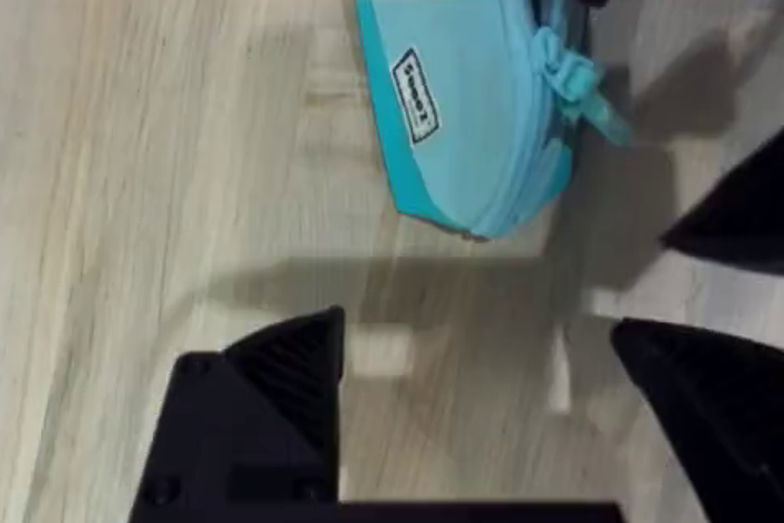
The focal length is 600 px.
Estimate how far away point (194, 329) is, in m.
0.279
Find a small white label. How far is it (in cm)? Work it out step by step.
Position in the image: (410, 81)
Endpoints: (403, 55), (428, 137)
Size in pixels = sqrt((428 - 403)^2 + (137 - 55)^2) = 86 px
True size: about 3.4 cm
Depth = focal length * true size / size in pixels = 600 * 3.4 / 86 = 23.7 cm
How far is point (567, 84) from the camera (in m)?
0.181
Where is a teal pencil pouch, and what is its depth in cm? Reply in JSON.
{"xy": [484, 78], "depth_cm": 19.5}
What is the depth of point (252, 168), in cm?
27.8
